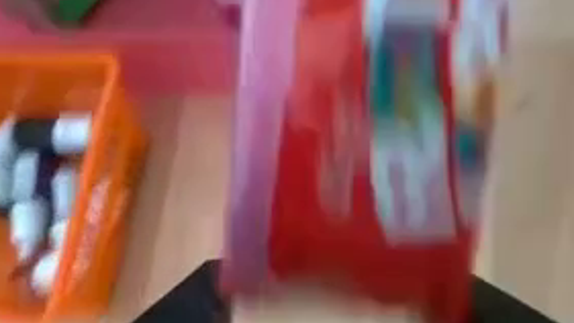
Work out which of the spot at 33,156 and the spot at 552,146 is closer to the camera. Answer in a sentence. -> Depth-wise, of the spot at 33,156 and the spot at 552,146, the nearer is the spot at 552,146.
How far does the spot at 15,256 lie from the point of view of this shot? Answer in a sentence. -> From the viewpoint of this photo, the spot at 15,256 is 11.5 in away.
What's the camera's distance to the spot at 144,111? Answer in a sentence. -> The depth of the spot at 144,111 is 11.8 in.
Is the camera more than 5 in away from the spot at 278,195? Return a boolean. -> false
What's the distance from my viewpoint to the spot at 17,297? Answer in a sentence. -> From where the picture was taken, the spot at 17,297 is about 11.4 in away.
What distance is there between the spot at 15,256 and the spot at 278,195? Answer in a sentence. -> The Euclidean distance from the spot at 15,256 to the spot at 278,195 measures 9.9 in.
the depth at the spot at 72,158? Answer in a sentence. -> In this image, the depth of the spot at 72,158 is roughly 11.4 in.
